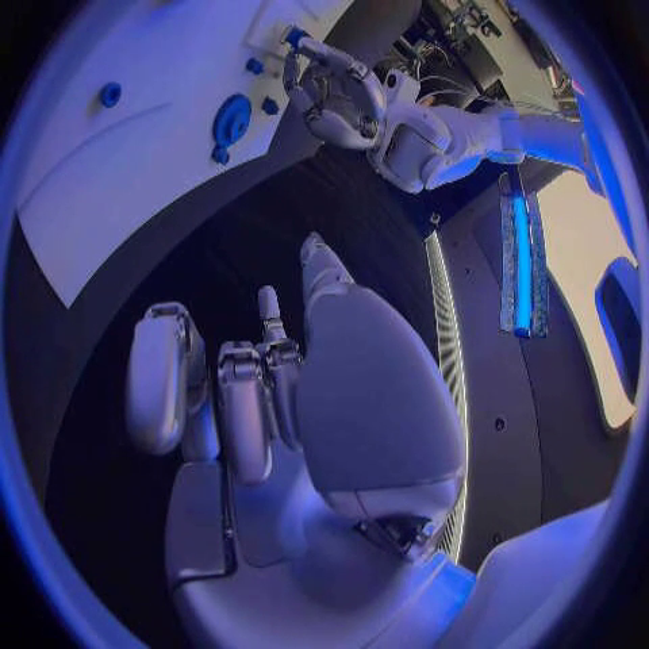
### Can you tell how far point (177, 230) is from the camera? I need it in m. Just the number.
0.227

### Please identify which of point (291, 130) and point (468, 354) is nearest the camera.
point (291, 130)

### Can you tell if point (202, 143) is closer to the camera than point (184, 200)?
yes

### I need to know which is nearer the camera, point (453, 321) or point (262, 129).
point (262, 129)

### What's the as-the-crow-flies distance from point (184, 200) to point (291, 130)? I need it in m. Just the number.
0.293

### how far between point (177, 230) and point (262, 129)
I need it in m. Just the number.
0.202

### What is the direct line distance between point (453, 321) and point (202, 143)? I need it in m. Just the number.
1.875

